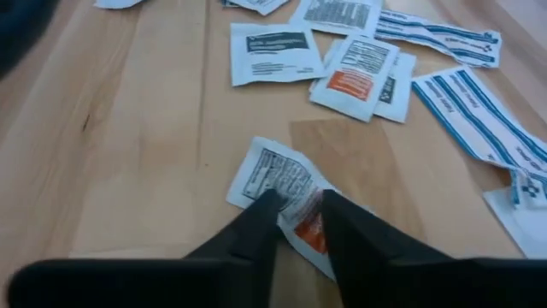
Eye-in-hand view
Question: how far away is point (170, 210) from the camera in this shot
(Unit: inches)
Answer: approx. 3.5 in

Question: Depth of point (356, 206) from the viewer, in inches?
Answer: approx. 3.5 in

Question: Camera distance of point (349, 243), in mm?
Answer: approx. 77 mm

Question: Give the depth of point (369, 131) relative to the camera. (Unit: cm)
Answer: approx. 11.0 cm

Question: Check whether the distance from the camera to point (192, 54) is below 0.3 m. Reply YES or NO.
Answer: YES

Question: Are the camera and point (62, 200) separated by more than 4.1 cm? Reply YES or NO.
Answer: YES

